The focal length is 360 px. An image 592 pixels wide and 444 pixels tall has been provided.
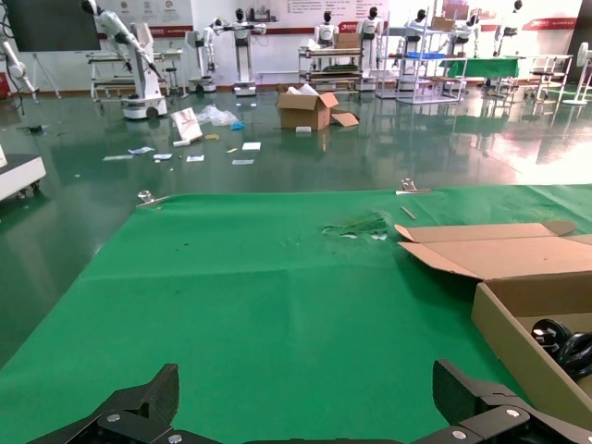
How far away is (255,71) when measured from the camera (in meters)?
5.597

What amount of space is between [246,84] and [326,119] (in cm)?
200.8

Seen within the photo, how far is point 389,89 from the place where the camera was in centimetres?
542.1

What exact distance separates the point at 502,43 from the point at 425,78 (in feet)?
3.863

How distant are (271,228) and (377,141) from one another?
3.292m

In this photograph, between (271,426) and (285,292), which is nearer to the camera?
(271,426)

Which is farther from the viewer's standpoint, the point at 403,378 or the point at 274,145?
the point at 274,145

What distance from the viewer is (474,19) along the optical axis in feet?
15.352

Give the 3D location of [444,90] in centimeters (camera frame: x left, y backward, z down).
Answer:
(-226.5, -541.0, -195.1)

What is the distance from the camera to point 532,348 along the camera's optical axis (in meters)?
0.305

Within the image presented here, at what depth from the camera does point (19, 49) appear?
4.092 meters

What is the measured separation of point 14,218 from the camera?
2.304m

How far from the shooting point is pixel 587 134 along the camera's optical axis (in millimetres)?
3790

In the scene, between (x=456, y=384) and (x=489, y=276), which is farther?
(x=489, y=276)

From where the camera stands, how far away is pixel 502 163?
310.6 centimetres

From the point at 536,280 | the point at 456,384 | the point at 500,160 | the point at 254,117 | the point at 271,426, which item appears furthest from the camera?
the point at 254,117

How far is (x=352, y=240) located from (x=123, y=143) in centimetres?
379.8

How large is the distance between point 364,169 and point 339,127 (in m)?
1.299

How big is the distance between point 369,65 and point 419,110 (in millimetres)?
1092

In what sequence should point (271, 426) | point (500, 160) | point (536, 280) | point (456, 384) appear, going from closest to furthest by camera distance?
point (456, 384) → point (271, 426) → point (536, 280) → point (500, 160)

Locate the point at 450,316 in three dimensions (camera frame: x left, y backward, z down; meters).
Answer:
(-0.183, -0.419, 0.112)

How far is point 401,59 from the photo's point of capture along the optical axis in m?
5.035

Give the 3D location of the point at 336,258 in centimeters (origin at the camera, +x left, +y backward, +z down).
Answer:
(-6.4, -54.2, 5.7)
